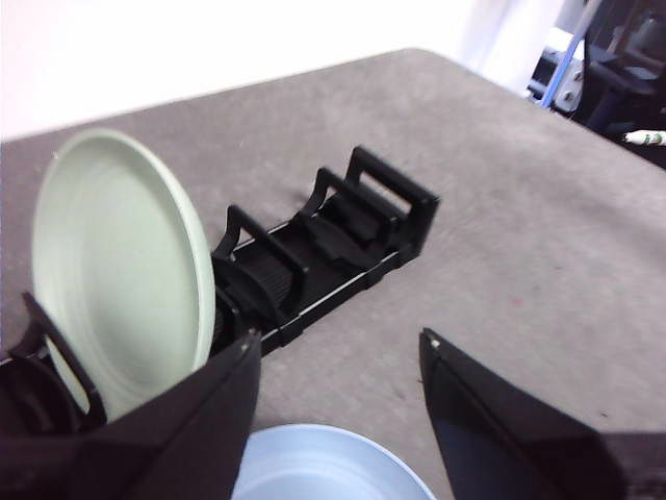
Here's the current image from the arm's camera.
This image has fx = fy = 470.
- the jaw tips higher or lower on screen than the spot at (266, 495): higher
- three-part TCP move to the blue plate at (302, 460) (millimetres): left: 27 / down: 185 / forward: 147
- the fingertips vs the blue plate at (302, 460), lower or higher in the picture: higher
